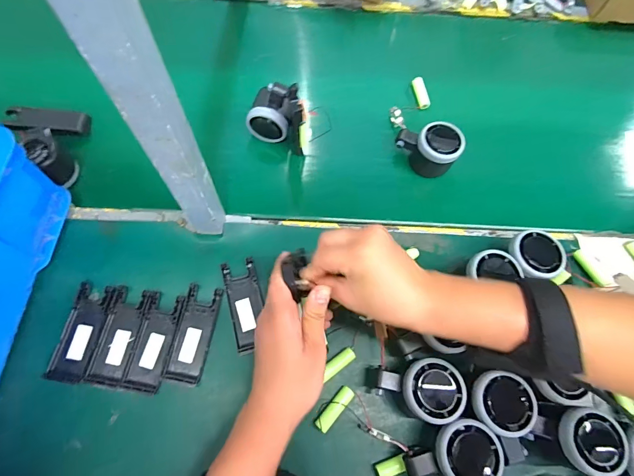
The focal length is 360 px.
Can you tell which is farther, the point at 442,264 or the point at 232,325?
the point at 442,264

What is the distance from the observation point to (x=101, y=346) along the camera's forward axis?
383 millimetres

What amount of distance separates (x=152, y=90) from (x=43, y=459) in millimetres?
370

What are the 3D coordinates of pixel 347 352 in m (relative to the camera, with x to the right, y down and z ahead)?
(0.032, 0.124, 0.391)

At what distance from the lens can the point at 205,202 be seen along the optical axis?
0.36 metres

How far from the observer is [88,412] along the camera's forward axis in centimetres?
35.8

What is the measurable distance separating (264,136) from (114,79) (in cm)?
30.5

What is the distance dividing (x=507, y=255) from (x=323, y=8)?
20.45 inches

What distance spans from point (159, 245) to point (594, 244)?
55.7cm

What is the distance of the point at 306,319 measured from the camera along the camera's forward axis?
294mm

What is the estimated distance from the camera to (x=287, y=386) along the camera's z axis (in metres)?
0.27

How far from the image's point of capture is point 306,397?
0.899 feet

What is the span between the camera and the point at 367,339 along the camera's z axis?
0.41 metres

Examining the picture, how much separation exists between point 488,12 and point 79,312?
79.2 cm

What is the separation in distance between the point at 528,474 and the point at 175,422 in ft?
1.20

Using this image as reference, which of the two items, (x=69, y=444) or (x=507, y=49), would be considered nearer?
(x=69, y=444)

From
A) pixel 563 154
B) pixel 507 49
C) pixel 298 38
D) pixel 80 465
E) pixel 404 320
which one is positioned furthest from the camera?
pixel 563 154

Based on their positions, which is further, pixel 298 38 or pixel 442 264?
pixel 298 38

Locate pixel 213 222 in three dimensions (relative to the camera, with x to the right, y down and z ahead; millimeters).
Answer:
(-117, -17, 402)

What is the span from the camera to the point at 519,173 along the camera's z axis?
1329 mm

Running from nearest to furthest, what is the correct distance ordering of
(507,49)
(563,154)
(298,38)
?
(298,38)
(507,49)
(563,154)

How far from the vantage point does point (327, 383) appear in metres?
0.38

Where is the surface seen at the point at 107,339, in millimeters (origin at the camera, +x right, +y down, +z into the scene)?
(-231, 111, 386)
